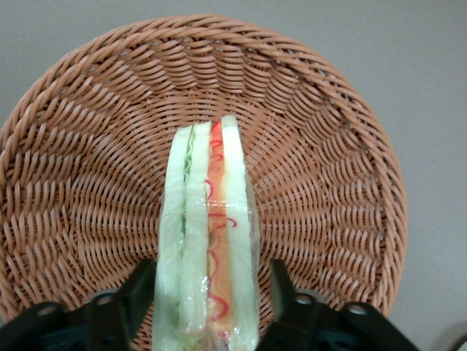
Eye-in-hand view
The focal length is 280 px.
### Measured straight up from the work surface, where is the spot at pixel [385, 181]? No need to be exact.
0.06 metres

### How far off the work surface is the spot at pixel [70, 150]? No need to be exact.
0.02 metres

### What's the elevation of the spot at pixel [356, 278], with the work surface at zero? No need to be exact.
0.04 metres

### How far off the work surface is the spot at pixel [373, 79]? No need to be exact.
0.00 metres

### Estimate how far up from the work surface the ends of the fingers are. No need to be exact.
0.09 metres

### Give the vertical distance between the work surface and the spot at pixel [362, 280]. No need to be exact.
0.05 metres

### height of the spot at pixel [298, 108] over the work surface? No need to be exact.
0.03 metres

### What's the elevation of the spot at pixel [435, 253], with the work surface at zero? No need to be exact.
0.00 metres

